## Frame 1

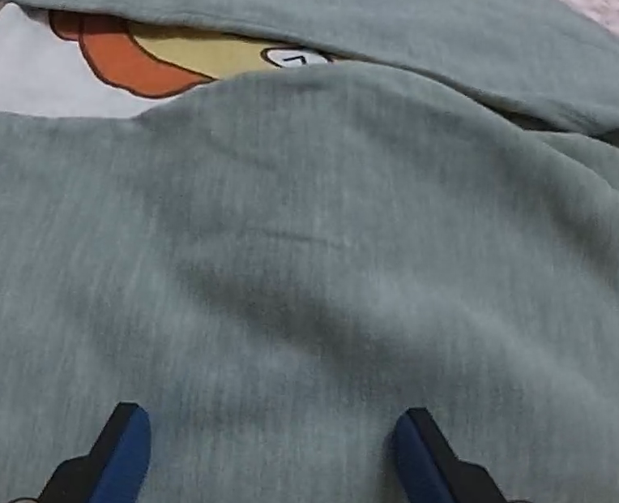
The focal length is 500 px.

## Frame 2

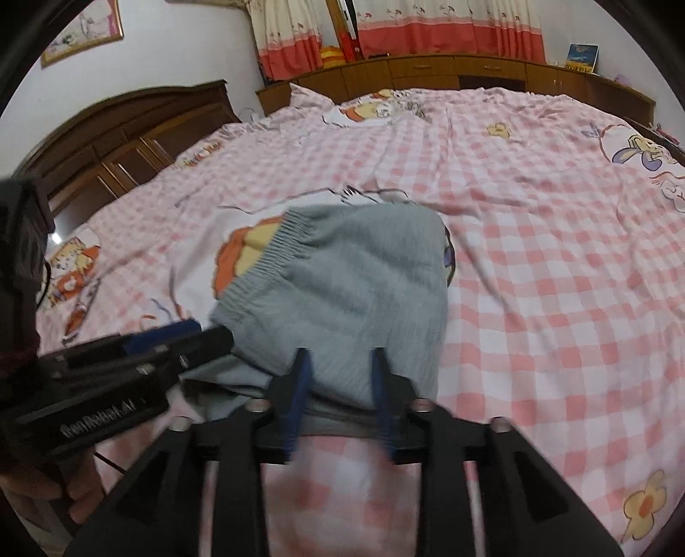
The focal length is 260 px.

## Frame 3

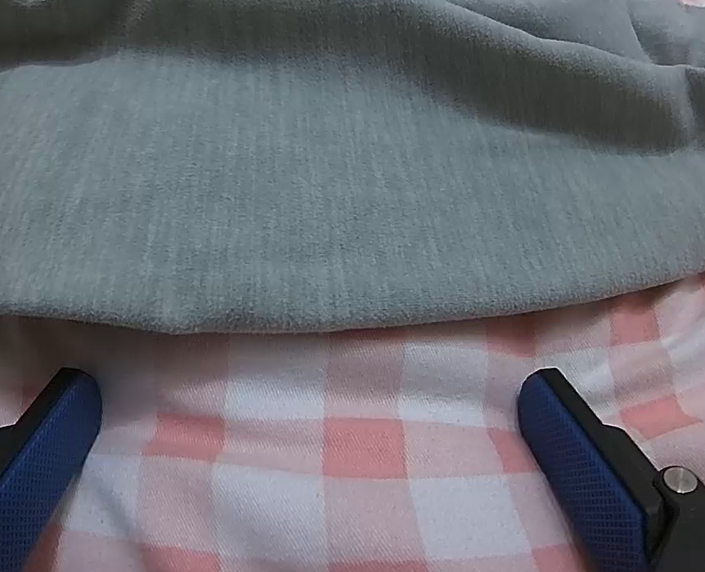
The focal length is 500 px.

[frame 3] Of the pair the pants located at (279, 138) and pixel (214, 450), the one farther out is the pants located at (279, 138).
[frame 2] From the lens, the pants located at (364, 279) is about 184 millimetres away.
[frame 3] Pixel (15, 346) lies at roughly 97 millimetres from the camera.
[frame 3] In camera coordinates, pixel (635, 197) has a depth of 124 millimetres.
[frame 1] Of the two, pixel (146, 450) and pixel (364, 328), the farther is pixel (364, 328).
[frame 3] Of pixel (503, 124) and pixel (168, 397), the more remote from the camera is pixel (503, 124).
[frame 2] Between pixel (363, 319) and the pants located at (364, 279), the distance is 36 millimetres.
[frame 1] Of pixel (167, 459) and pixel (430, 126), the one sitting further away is pixel (430, 126).
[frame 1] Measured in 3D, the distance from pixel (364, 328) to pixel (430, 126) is 67 millimetres.
